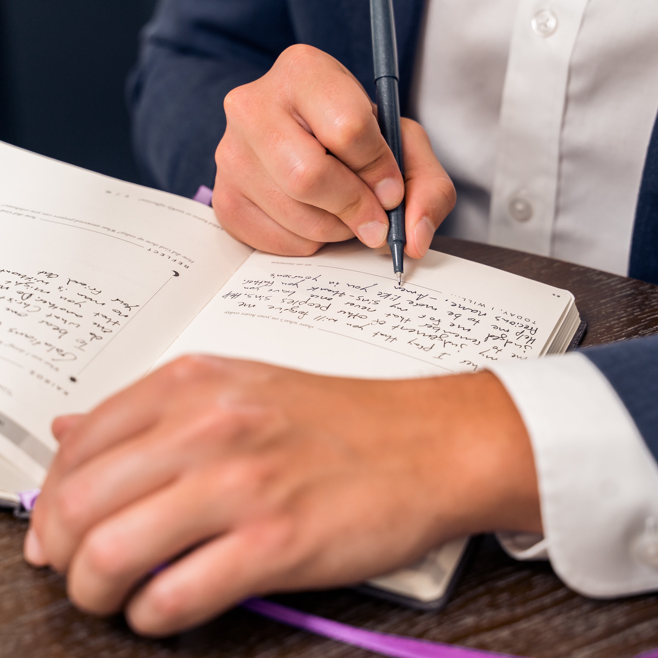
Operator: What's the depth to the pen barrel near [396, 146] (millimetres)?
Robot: 344
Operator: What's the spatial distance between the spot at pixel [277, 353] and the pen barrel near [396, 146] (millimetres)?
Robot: 101
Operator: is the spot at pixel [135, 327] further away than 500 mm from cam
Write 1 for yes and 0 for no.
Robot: 0
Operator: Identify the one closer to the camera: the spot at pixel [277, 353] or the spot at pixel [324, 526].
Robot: spot at pixel [324, 526]
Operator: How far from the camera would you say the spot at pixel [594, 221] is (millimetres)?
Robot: 430
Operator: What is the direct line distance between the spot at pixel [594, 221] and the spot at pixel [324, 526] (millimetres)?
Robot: 256
